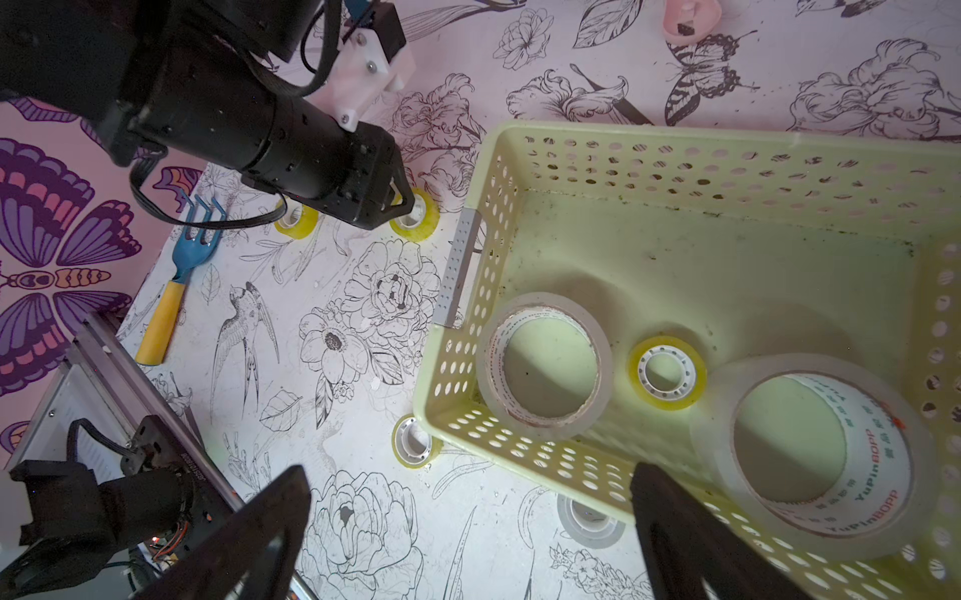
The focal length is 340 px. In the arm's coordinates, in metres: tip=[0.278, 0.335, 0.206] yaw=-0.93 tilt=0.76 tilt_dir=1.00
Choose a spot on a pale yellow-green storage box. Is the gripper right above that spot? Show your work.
Pale yellow-green storage box: pixel (746, 242)
Where the gripper would land: (541, 425)
Offset right in the image ≈ 0.151 m
Offset up in the image ≈ 0.122 m
Image right, in the arm's axes = (cos(yaw), sin(yaw)) = (cos(-0.93), sin(-0.93)) = (0.598, -0.802)
Image up, in the arm's axes = (-sin(yaw), cos(yaw)) = (0.802, 0.598)
Move = offset right × image right + offset up × image up = 0.151 × (0.598, -0.802) + 0.122 × (0.802, 0.598) = (0.188, -0.048) m
New position = tip + move = (0.278, 0.335) + (0.188, -0.048) = (0.466, 0.287) m
Length of the move = √(0.188² + (-0.048)²) = 0.194 m
Lined up (within 0.02 m)? 0.194 ≥ 0.02, so no
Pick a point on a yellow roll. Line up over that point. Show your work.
Yellow roll: pixel (675, 398)
Where the gripper would land: (541, 425)
Offset right in the image ≈ 0.089 m
Offset up in the image ≈ 0.017 m
Image right, in the arm's axes = (cos(yaw), sin(yaw)) = (cos(-0.93), sin(-0.93)) = (0.598, -0.802)
Image up, in the arm's axes = (-sin(yaw), cos(yaw)) = (0.802, 0.598)
Move = offset right × image right + offset up × image up = 0.089 × (0.598, -0.802) + 0.017 × (0.802, 0.598) = (0.067, -0.061) m
New position = tip + move = (0.278, 0.335) + (0.067, -0.061) = (0.345, 0.274) m
Length of the move = √(0.067² + (-0.061)²) = 0.091 m
Lined up to begin with (within 0.02 m)? 0.091 ≥ 0.02, so no
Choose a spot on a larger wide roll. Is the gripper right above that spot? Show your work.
Larger wide roll: pixel (869, 515)
Where the gripper would land: (541, 425)
Offset right in the image ≈ 0.171 m
Offset up in the image ≈ -0.038 m
Image right, in the arm's axes = (cos(yaw), sin(yaw)) = (cos(-0.93), sin(-0.93)) = (0.598, -0.802)
Image up, in the arm's axes = (-sin(yaw), cos(yaw)) = (0.802, 0.598)
Move = offset right × image right + offset up × image up = 0.171 × (0.598, -0.802) + (-0.038) × (0.802, 0.598) = (0.072, -0.160) m
New position = tip + move = (0.278, 0.335) + (0.072, -0.160) = (0.350, 0.175) m
Length of the move = √(0.072² + (-0.160)²) = 0.175 m
Lined up (within 0.02 m)? 0.175 ≥ 0.02, so no
